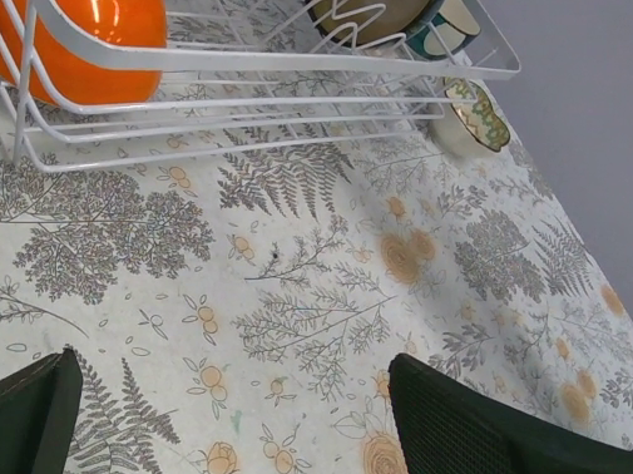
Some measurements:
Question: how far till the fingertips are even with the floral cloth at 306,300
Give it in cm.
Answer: Around 14.2 cm

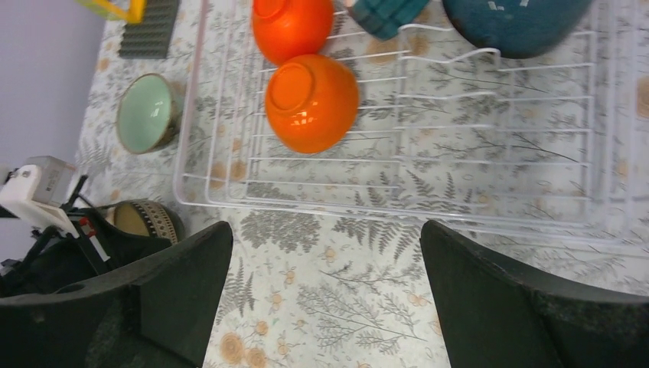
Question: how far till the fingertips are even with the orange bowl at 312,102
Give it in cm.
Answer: Around 20.4 cm

